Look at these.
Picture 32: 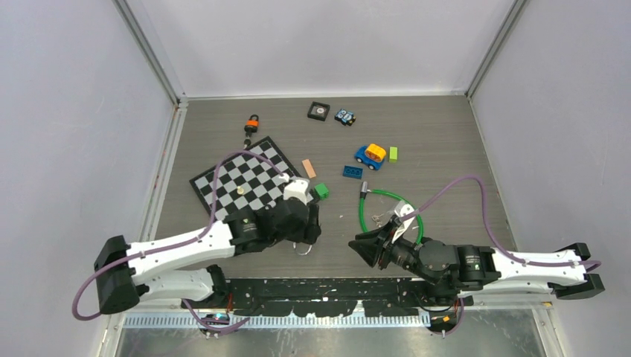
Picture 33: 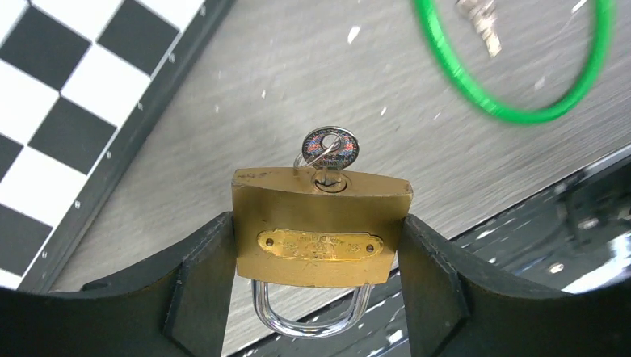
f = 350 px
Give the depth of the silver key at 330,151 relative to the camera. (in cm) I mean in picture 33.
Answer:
Approximately 12.2 centimetres.
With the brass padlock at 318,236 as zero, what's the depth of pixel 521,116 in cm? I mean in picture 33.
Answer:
Depth difference is 16.8 centimetres.
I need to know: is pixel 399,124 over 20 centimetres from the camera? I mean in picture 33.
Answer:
Yep.
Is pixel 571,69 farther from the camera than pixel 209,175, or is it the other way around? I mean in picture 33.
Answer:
Pixel 571,69 is farther.
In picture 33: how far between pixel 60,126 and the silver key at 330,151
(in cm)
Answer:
Straight line: 17.6 centimetres.
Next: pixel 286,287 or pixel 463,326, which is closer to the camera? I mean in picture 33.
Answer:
Going with pixel 463,326.
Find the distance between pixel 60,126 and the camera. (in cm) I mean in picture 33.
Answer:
Looks like 20.5 centimetres.
